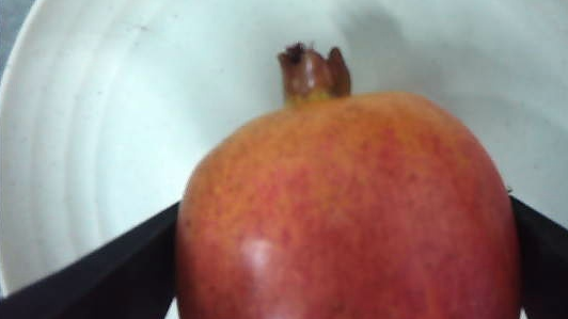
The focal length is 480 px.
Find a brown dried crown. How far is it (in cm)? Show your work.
Position in the image: (313, 72)
Edges: (282, 76), (346, 65)
Size in pixels = √((346 - 282)² + (76 - 65)²) = 65 px
Actual size ≈ 1.5 cm
Distance = focal length × actual size / size in pixels = 480 × 1.5 / 65 = 11.1 cm
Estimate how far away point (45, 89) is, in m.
0.140
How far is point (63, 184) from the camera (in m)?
0.152
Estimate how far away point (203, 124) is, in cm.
15.2
